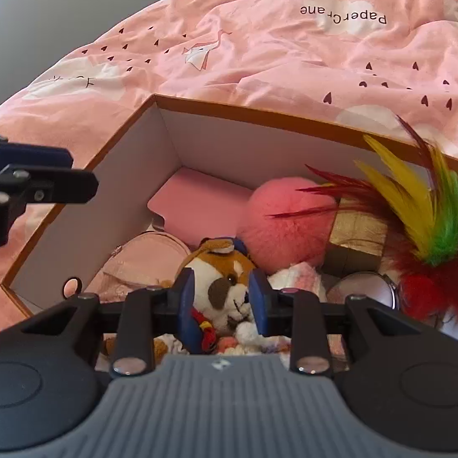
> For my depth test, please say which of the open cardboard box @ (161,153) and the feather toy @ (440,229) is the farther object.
open cardboard box
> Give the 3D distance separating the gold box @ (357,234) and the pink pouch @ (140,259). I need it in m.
0.18
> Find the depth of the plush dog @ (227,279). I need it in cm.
21
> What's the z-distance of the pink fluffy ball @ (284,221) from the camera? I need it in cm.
22
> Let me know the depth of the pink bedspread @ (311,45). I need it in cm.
46
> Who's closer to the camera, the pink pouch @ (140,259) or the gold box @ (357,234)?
gold box
